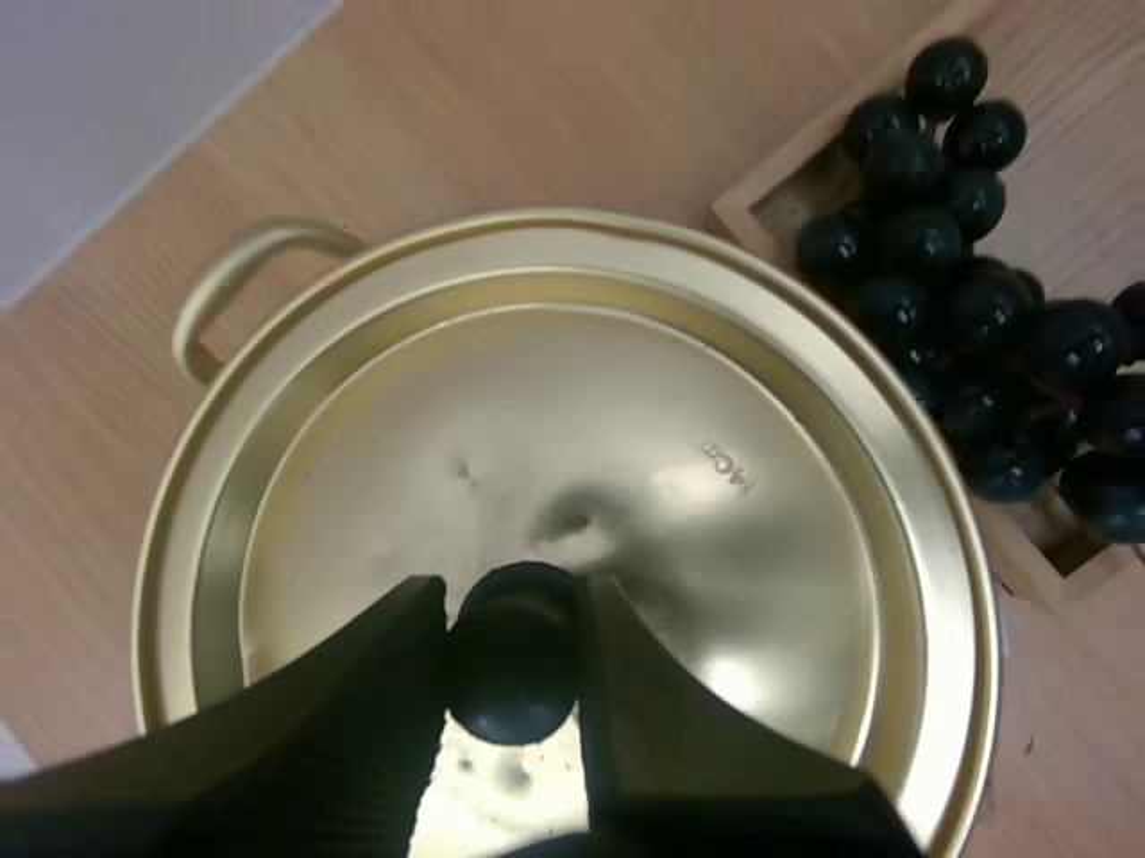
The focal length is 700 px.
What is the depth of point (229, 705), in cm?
7.5
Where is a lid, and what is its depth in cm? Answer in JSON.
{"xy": [585, 392], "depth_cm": 15.1}
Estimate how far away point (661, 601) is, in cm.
14.8
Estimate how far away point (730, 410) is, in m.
0.148
